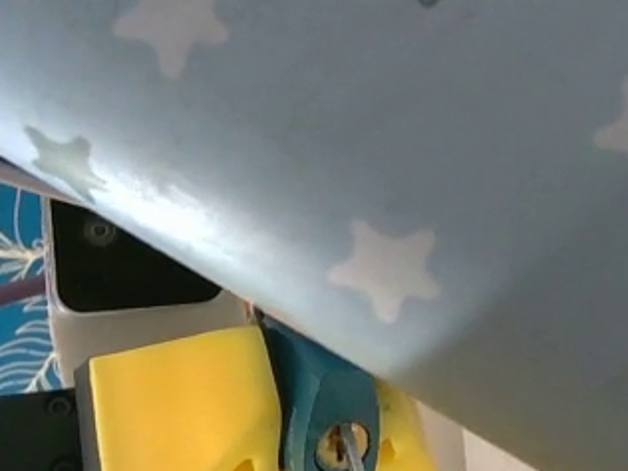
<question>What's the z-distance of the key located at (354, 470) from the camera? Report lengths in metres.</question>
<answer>0.111m</answer>
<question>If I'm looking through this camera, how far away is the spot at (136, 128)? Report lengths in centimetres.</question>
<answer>6.3cm</answer>
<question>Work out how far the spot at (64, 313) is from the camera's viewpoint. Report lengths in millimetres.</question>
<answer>193mm</answer>
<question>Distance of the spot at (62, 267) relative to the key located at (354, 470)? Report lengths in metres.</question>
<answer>0.106m</answer>
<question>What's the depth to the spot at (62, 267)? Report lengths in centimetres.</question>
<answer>19.0cm</answer>
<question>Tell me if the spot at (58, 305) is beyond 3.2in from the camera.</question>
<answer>Yes</answer>
